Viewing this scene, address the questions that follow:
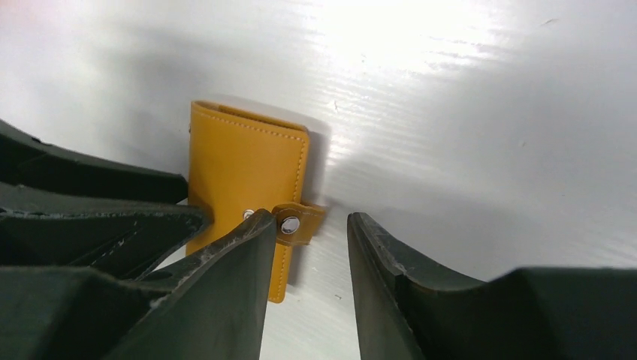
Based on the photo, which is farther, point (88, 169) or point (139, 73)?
point (139, 73)

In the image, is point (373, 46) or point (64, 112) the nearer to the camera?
point (373, 46)

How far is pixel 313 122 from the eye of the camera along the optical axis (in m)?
0.172

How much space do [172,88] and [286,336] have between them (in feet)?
0.590

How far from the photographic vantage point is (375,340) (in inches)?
3.65

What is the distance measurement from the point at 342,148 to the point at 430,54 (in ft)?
0.198

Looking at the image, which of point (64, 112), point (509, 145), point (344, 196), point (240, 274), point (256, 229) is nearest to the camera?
point (240, 274)

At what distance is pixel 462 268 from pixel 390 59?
0.350 ft

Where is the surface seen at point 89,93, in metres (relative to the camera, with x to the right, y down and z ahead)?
(-0.168, -0.063, 0.238)

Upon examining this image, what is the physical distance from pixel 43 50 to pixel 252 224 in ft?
0.837

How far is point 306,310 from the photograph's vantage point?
0.206m

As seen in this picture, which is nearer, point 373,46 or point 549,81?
point 549,81

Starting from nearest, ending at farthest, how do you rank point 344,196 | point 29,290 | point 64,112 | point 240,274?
point 29,290 → point 240,274 → point 344,196 → point 64,112

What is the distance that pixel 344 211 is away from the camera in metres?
0.178

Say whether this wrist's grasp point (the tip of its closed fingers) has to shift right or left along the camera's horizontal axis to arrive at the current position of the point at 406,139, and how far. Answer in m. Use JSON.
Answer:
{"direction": "right", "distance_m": 0.046}

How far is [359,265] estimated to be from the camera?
12.3 cm

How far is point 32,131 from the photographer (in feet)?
0.921

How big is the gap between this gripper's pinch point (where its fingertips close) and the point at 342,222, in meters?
0.035

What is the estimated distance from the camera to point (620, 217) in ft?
0.421

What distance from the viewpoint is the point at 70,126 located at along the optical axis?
257mm

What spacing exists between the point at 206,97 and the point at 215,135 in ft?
0.126

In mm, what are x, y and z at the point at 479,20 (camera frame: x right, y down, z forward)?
(67, -65, 131)

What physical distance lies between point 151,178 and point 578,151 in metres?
0.221

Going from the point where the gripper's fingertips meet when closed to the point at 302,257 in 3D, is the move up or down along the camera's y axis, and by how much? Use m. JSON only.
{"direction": "down", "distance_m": 0.030}

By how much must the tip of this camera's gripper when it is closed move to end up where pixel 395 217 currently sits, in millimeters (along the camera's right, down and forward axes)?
(43, 2, 17)

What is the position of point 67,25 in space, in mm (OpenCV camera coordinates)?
(-179, -110, 230)

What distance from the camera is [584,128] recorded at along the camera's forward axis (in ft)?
0.413
